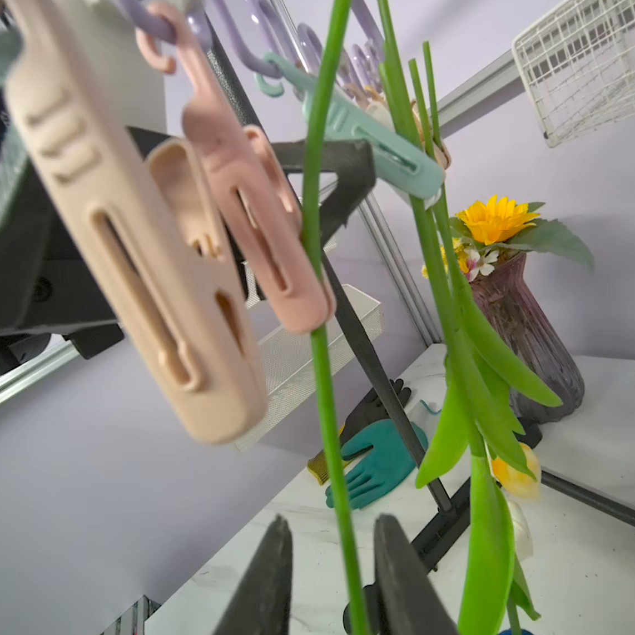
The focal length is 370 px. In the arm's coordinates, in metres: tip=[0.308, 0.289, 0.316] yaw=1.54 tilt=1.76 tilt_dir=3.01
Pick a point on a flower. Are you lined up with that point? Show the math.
Flower: pixel (497, 219)
Spot straight below the gripper: below the image
Error right in the image ≈ 0.184 m
Error up in the image ≈ 0.322 m
Image right, in the arm's axes = (cos(yaw), sin(yaw)) = (cos(1.54), sin(1.54)) = (0.031, 1.000)
Image up, in the arm's axes = (-sin(yaw), cos(yaw)) = (-1.000, 0.031)
Move = error right · image right + error up · image up = 0.184 · (0.031, 1.000) + 0.322 · (-1.000, 0.031) = (-0.316, 0.194) m
Goal = tip + move = (0.308, 0.289) + (-0.316, 0.194) = (-0.008, 0.483) m
Length of the move = √((-0.316)² + 0.194²) = 0.371 m
Lined up (within 0.02 m)? 0.371 ≥ 0.02, so no
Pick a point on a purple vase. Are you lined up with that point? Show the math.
Purple vase: pixel (504, 298)
Spot straight below the gripper: below the image
Error right in the image ≈ 0.176 m
Error up in the image ≈ 0.368 m
Image right, in the arm's axes = (cos(yaw), sin(yaw)) = (cos(1.54), sin(1.54)) = (0.031, 1.000)
Image up, in the arm's axes = (-sin(yaw), cos(yaw)) = (-1.000, 0.031)
Move = error right · image right + error up · image up = 0.176 · (0.031, 1.000) + 0.368 · (-1.000, 0.031) = (-0.363, 0.187) m
Goal = tip + move = (0.308, 0.289) + (-0.363, 0.187) = (-0.055, 0.476) m
Length of the move = √((-0.363)² + 0.187²) = 0.408 m
Lined up (within 0.02 m)? 0.408 ≥ 0.02, so no
